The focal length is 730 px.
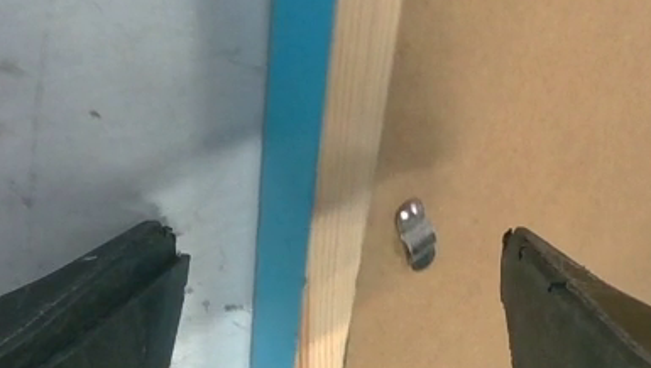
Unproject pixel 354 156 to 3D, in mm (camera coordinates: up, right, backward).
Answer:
(6, 6, -144)

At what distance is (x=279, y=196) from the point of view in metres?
0.155

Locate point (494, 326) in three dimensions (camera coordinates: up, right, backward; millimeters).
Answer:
(-45, 54, -230)

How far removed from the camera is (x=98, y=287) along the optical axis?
0.108m

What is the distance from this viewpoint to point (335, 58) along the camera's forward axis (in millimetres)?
128

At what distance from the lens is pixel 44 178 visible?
0.431 ft

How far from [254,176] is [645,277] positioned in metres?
0.198

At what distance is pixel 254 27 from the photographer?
0.449 ft

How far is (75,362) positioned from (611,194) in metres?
0.184

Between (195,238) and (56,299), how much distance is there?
59 millimetres

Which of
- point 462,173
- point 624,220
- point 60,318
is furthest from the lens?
point 624,220

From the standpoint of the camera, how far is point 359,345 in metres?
0.191

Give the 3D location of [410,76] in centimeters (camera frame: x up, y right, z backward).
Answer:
(2.2, 1.8, -14.9)

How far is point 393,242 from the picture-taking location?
0.581ft

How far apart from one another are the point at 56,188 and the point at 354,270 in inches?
2.63

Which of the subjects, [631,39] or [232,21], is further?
[631,39]

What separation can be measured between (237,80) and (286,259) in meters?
0.042

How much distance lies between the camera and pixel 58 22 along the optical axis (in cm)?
11.6

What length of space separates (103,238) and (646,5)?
14.6 cm

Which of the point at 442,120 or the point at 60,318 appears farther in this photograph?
the point at 442,120

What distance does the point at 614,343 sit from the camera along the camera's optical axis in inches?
3.32

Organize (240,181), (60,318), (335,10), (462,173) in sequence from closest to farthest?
(60,318), (335,10), (240,181), (462,173)

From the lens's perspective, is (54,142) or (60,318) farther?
(54,142)
